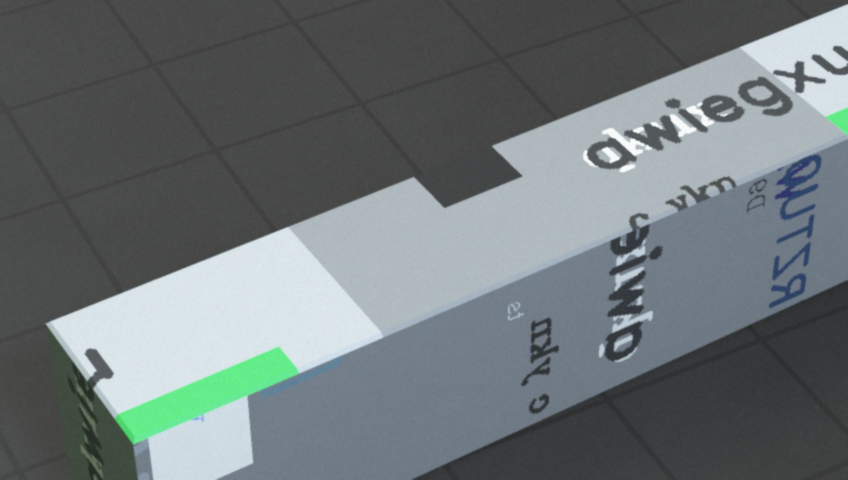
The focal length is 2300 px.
Pixel (x=186, y=281) sits 0.45 meters from the camera.
The picture puts pixel (x=150, y=149) at a depth of 0.56 meters.
The camera is separated from pixel (x=61, y=401) by 0.46 meters.
The distance from the camera to pixel (x=108, y=469) is 0.44 meters.
The z-distance from the camera to pixel (x=128, y=278) is 0.52 meters.
